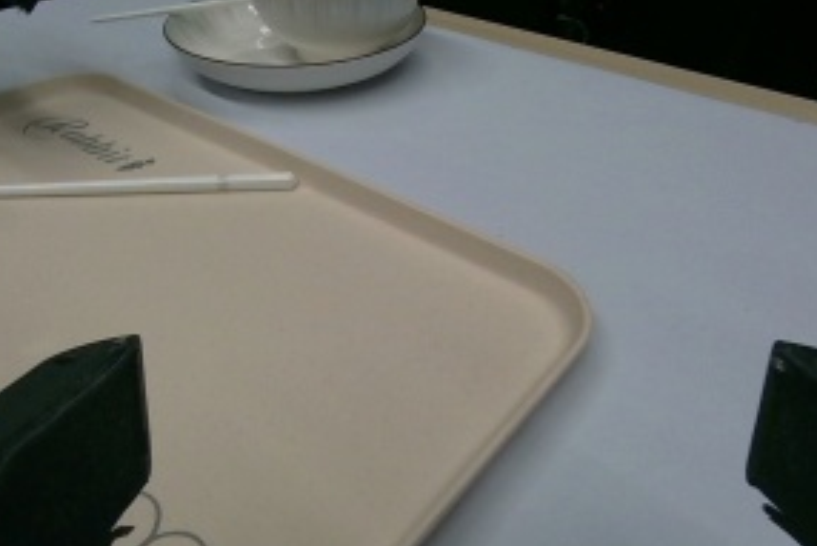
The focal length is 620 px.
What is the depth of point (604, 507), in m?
0.184
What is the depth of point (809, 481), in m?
0.082
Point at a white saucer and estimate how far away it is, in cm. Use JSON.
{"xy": [224, 38], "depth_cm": 43.7}
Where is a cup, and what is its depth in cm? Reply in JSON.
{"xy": [338, 10], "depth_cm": 37.4}
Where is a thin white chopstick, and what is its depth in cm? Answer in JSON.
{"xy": [241, 181], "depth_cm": 31.2}
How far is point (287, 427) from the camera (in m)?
0.206
